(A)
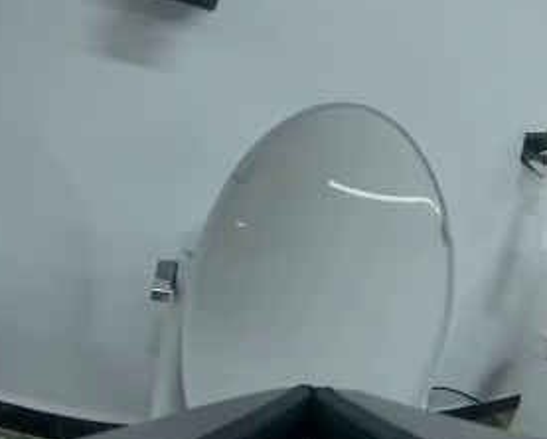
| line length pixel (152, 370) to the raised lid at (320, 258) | 19.3 in |
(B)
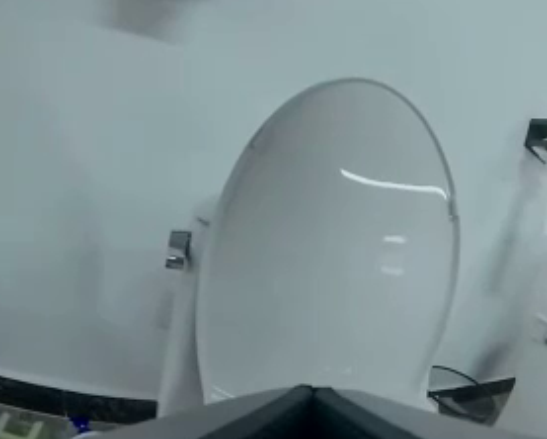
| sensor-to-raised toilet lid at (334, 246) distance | 13.2 in |
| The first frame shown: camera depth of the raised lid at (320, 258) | 12.9 in |
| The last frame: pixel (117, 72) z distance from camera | 19.1 in |
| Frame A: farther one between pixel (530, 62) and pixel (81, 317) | pixel (530, 62) |
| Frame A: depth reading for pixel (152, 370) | 22.7 in |
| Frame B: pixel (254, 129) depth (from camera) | 22.2 in |
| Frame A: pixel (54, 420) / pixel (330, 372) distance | 26.6 in |
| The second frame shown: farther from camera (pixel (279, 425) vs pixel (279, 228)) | pixel (279, 228) |
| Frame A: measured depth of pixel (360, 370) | 13.2 in |
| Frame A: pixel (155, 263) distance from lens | 21.8 in |
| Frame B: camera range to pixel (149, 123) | 20.4 in |
